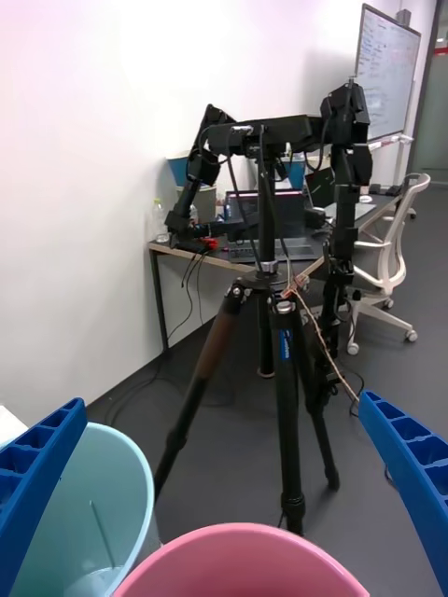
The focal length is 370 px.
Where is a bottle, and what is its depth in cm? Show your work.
Pixel: (156, 215)
Opposite edges: (155, 199), (163, 242)
Span in pixels = sqrt((163 - 155)^2 + (242 - 199)^2) = 44 px
Physical span: about 20.7 cm
Depth = focal length * physical span / span in pixels = 370 * 20.7 / 44 = 174.1 cm
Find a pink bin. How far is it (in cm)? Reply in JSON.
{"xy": [219, 561], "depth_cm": 23.6}
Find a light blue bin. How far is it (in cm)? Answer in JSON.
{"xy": [100, 517], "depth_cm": 35.3}
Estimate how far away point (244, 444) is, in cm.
153.9
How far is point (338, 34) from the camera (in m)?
2.75
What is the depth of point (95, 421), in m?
1.69
